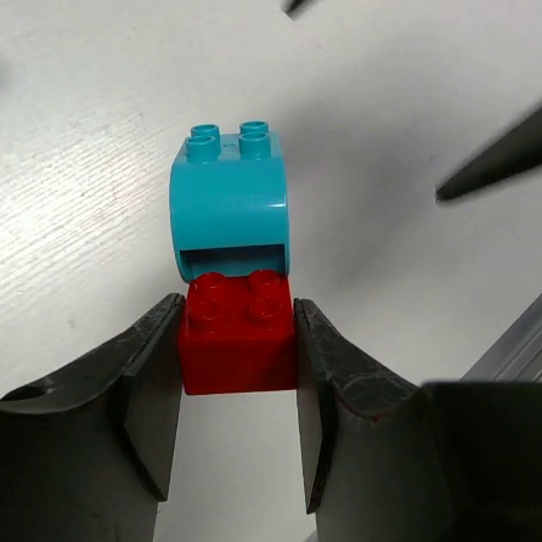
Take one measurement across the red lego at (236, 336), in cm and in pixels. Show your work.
Physical size ≈ 3.4 cm
Endpoints: (233, 278), (240, 392)
Size in the image = √((240 - 233)² + (392 - 278)²) = 114 px
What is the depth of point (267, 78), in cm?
34.3
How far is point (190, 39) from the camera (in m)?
0.325
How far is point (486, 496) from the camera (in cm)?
3.2
